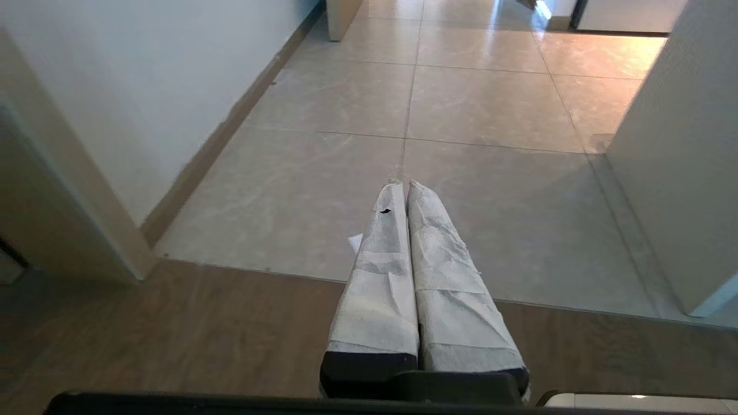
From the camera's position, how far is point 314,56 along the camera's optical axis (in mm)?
1802

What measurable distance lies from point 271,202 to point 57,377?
0.59 meters

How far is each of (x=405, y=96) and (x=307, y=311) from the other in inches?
39.83

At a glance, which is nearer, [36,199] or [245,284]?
[36,199]

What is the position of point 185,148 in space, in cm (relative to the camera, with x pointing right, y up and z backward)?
(-52.2, 18.7, -106.8)

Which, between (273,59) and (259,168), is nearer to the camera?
(259,168)

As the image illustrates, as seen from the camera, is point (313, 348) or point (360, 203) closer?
point (313, 348)

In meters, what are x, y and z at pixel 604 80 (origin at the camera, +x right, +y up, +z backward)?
(1.025, 0.579, -1.623)

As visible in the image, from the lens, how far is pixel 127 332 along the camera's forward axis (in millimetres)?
791

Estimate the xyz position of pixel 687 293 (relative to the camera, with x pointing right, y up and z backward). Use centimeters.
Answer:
(70.2, -17.5, -82.2)

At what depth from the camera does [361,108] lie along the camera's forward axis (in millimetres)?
1454

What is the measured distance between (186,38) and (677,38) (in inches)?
49.93

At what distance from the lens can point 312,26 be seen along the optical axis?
6.792 feet

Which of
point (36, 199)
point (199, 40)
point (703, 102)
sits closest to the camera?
point (36, 199)

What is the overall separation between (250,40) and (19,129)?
0.97m

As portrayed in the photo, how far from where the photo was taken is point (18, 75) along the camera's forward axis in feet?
1.85

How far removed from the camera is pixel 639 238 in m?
0.98

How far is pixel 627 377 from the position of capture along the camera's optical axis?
0.73 meters

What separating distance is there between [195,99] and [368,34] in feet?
3.98

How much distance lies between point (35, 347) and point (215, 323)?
0.36 m

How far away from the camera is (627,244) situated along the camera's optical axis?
0.97 metres

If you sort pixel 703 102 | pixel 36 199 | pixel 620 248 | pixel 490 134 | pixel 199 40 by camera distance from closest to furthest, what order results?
pixel 36 199 < pixel 703 102 < pixel 620 248 < pixel 199 40 < pixel 490 134

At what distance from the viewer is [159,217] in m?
0.97
